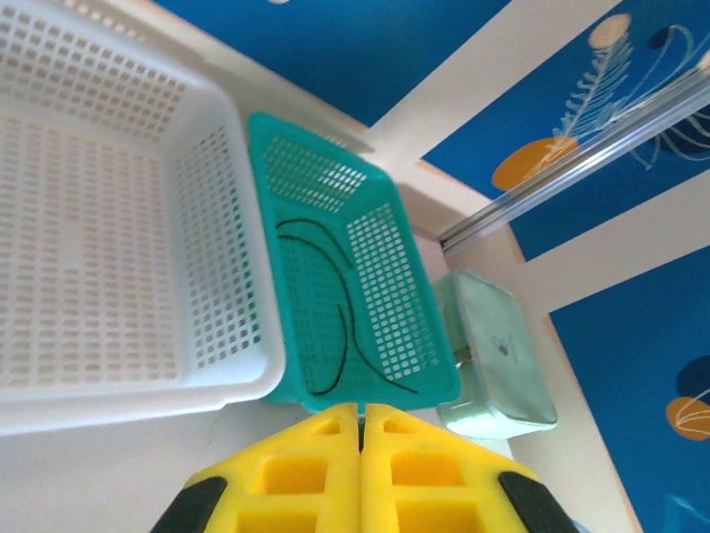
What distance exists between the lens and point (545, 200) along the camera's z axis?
86.6 cm

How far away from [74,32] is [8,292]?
23.3 centimetres

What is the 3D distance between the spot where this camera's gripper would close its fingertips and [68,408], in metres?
0.224

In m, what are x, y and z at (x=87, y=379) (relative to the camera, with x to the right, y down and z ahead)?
(-0.214, 0.090, 0.344)

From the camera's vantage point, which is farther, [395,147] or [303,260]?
[395,147]

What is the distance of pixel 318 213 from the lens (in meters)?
0.662

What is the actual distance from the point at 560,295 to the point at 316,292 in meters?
0.492

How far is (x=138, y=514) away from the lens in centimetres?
33.0

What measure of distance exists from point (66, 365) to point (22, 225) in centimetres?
12.6

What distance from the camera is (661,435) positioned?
66.8 cm

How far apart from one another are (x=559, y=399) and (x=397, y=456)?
0.821 m

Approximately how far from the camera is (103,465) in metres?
0.330

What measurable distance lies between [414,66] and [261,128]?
21.9 centimetres

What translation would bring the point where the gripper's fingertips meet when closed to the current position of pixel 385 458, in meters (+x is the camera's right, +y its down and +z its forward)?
(0.003, -0.004, -0.023)

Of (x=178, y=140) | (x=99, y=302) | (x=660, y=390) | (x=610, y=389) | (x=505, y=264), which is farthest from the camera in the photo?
(x=505, y=264)

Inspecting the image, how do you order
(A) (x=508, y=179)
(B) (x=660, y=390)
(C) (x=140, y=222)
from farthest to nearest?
(A) (x=508, y=179), (B) (x=660, y=390), (C) (x=140, y=222)

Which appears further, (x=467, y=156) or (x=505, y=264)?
(x=505, y=264)

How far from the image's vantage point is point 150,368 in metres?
0.382

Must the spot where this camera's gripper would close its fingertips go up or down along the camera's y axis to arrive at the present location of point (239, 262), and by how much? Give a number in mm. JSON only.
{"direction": "up", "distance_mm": 38}

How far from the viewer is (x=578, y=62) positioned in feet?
2.033

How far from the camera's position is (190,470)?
371 millimetres

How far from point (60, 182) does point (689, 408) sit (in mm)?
868

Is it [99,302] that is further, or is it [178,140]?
[178,140]

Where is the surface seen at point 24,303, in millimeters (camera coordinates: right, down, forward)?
(-259, 30, 338)

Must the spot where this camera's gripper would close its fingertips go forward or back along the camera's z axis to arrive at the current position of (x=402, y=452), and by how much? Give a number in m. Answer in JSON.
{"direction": "back", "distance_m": 0.022}

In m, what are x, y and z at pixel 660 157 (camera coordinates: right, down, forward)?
(0.521, -0.186, 0.738)

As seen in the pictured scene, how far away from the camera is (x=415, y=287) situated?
0.596m
